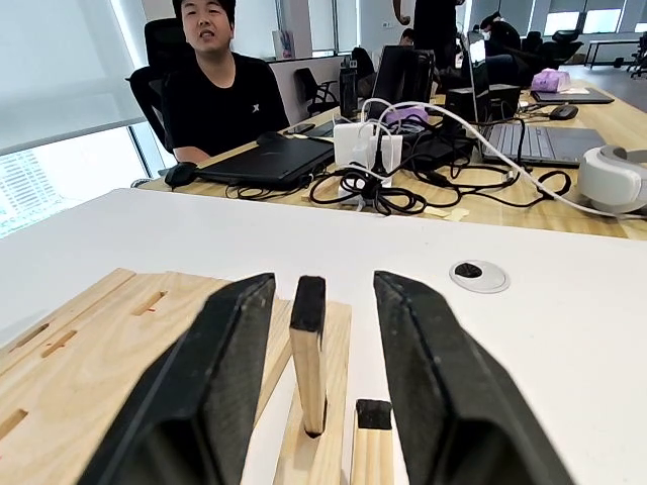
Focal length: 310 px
depth check: the spot at column 82, row 209 beyond the spot at column 515, row 302?
Yes.
Which would the camera see as farther away: the spot at column 317, row 128 or the spot at column 479, row 322?
The more distant is the spot at column 317, row 128.
Where along the depth axis is the spot at column 453, row 194, counting from the camera?
Approximately 52.8 centimetres.
Which is more close to camera, the spot at column 530, row 338 or the spot at column 595, row 245?
The spot at column 530, row 338 sits closer.
How far is the spot at column 479, row 322 to the spot at column 82, row 209?
Roughly 70.6 centimetres in a straight line.
